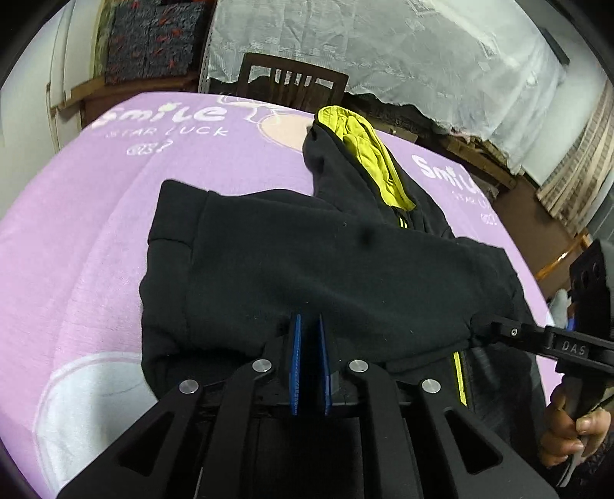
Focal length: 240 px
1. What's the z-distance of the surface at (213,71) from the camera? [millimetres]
Roughly 647 mm.
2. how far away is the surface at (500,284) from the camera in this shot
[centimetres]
Roughly 21.4 cm.
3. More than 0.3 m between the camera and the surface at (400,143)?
Yes.
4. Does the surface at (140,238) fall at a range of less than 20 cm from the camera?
Yes.
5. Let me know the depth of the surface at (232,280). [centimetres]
Roughly 12.2 cm.
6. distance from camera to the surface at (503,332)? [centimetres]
Roughly 15.6 cm.
